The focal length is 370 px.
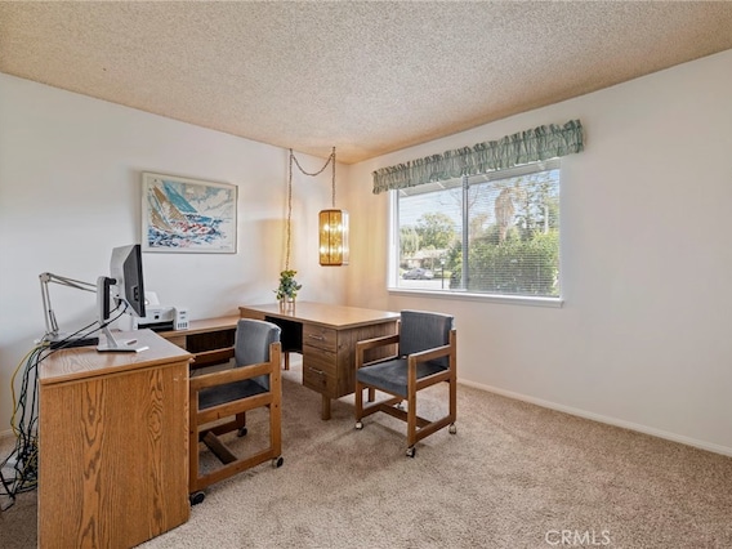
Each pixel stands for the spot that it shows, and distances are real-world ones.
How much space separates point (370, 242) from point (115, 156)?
2538mm

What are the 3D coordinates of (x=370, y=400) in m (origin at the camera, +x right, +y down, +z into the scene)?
(0.04, 1.02, 3.05)

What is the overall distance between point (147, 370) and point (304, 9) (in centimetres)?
186

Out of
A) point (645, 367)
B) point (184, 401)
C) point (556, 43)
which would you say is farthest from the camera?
point (645, 367)

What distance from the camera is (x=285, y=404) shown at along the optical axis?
3.10 metres

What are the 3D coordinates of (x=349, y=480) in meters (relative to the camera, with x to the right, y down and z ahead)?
(-0.08, 1.10, 2.01)

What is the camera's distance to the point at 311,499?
6.06 feet

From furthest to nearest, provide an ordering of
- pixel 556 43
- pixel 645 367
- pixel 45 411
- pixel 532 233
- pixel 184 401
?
pixel 532 233, pixel 645 367, pixel 556 43, pixel 184 401, pixel 45 411

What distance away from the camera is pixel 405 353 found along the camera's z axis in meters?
2.80

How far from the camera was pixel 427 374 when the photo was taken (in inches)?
96.5

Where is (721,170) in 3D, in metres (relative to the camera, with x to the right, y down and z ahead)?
(2.15, -0.63, 2.18)

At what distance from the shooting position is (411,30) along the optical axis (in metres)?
2.03

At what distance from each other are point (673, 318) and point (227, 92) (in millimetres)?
3476

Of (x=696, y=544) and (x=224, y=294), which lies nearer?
(x=696, y=544)

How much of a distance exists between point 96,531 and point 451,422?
6.34 ft

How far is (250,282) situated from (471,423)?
249 centimetres

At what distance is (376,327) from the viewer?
2882 millimetres

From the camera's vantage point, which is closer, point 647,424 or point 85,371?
point 85,371

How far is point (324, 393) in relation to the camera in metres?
2.72

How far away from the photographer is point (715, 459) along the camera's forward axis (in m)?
2.14

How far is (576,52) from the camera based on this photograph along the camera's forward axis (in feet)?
7.27

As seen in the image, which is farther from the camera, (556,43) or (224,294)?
(224,294)

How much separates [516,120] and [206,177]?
283 centimetres
